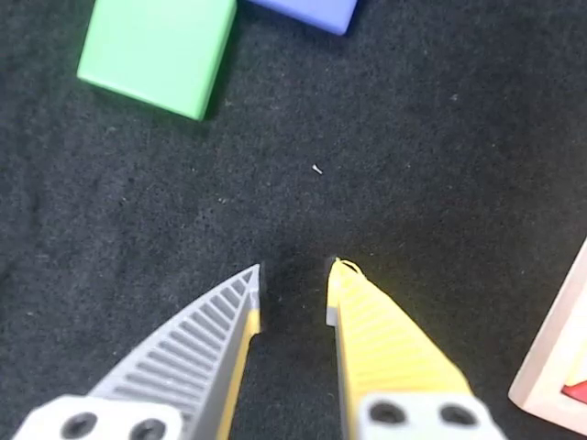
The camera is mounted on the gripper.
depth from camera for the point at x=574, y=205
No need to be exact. 139 mm
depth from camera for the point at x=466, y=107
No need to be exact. 133 mm
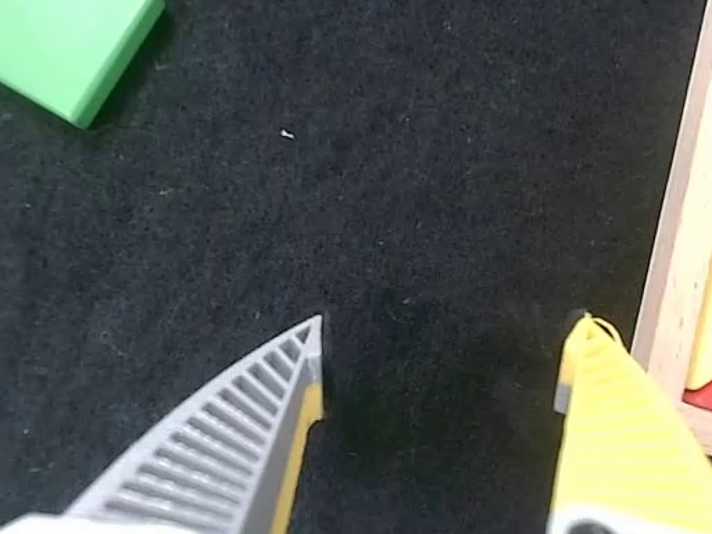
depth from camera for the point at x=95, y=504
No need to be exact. 84 mm
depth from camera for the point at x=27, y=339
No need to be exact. 142 mm
